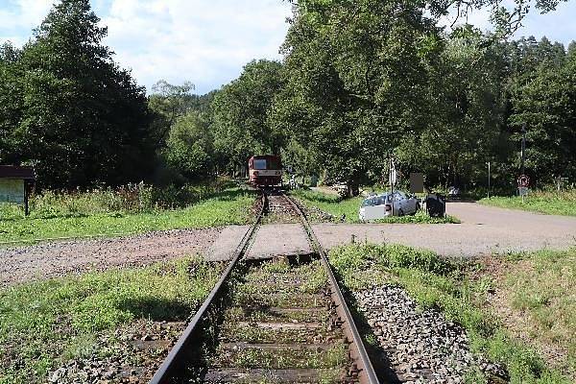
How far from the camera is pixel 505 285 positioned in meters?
10.7

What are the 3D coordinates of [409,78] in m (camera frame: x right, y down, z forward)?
(7.15, -6.70, 33.31)

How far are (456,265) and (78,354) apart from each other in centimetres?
836

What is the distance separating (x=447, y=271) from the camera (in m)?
11.5

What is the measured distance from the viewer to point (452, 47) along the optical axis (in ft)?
140

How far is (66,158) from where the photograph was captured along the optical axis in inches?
1443

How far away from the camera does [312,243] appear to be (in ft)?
45.9

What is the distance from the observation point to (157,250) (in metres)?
13.5

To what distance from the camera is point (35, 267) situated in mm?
11445

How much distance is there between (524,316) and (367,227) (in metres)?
9.33

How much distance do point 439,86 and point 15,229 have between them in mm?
31716

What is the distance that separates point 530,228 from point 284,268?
11509 mm

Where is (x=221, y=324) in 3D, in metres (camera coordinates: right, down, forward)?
(-0.81, 1.59, 6.83)

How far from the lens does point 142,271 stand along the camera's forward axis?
10.4m

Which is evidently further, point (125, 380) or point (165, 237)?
point (165, 237)

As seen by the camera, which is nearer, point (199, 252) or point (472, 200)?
point (199, 252)

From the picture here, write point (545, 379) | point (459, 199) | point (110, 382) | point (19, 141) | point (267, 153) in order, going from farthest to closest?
1. point (267, 153)
2. point (459, 199)
3. point (19, 141)
4. point (545, 379)
5. point (110, 382)

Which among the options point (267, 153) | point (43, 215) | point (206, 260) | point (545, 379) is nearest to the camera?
point (545, 379)

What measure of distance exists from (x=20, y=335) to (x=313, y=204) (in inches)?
1046

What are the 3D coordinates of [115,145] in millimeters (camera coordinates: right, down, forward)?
(-12052, -3256, 39562)

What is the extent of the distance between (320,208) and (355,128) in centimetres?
752

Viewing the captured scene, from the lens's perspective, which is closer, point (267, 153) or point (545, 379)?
point (545, 379)

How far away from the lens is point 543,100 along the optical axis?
48.2 meters
